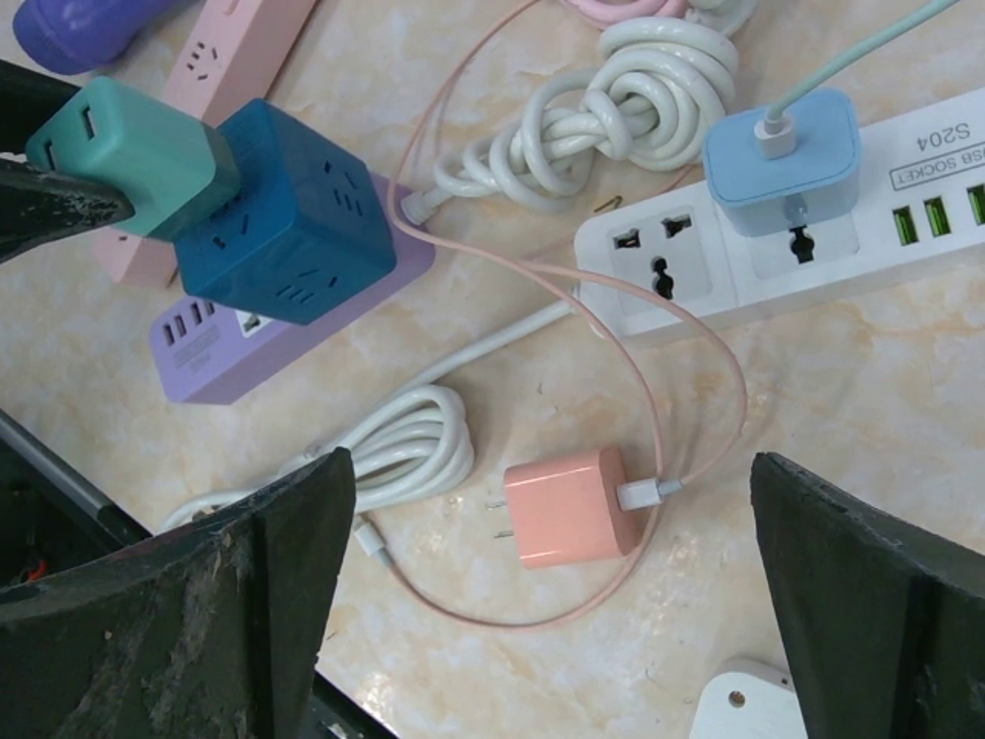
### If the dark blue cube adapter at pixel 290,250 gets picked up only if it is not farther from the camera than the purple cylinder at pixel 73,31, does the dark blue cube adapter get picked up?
yes

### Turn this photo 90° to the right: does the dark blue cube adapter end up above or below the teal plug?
below

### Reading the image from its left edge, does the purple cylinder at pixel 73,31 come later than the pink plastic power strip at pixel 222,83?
no

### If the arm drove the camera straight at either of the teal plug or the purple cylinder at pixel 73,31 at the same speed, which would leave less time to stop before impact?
the teal plug

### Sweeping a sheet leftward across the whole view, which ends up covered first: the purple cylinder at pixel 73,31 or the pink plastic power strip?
the pink plastic power strip

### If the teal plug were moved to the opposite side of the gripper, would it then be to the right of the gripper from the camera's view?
yes

